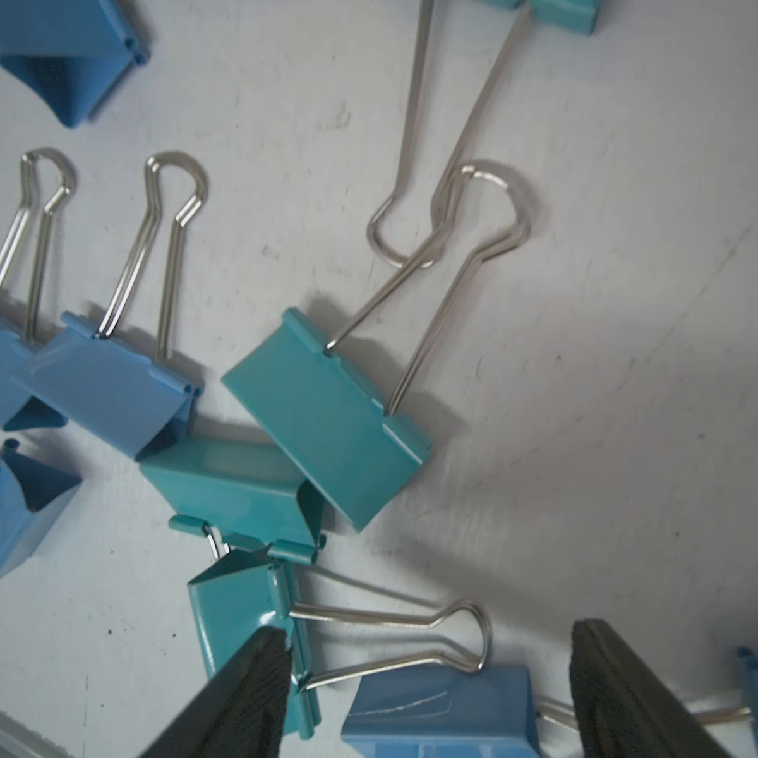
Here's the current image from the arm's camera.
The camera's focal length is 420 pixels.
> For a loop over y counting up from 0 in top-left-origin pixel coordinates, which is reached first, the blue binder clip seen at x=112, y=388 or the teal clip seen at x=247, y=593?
the blue binder clip
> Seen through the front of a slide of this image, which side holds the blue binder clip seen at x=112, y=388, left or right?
left
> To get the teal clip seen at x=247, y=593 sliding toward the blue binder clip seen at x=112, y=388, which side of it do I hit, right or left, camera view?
right
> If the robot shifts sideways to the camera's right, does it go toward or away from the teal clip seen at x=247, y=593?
away from
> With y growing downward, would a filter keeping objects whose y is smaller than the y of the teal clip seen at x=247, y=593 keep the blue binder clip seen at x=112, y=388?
yes
